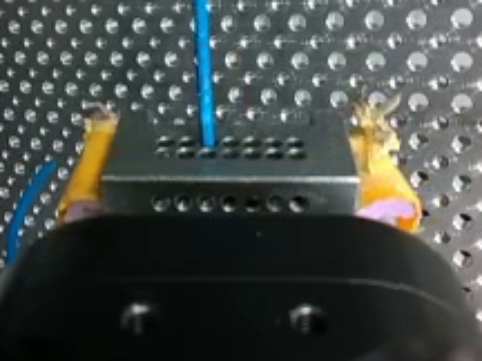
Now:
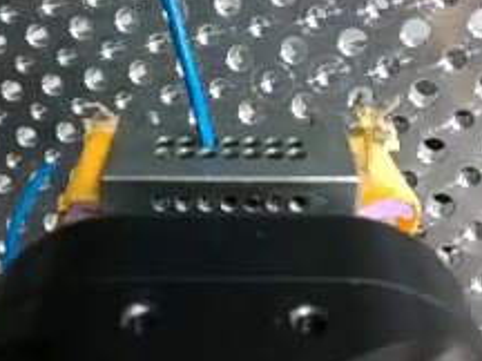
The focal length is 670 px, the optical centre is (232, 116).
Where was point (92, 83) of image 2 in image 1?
hidden
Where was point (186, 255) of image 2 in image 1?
on the gripper
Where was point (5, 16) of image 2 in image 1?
hidden
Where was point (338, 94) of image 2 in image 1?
hidden
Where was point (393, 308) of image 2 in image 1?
on the gripper
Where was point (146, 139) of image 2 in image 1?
on the gripper
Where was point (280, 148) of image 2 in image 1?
on the gripper
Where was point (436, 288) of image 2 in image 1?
on the gripper
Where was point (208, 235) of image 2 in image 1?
on the gripper
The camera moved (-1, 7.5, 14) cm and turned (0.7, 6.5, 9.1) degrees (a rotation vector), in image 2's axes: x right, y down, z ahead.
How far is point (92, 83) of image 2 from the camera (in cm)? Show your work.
In image 1: hidden, so can't triangulate
Depth ≈ 26.3 cm
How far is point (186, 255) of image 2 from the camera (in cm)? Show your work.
In image 1: it moves with the camera, so can't triangulate
Depth ≈ 8.2 cm
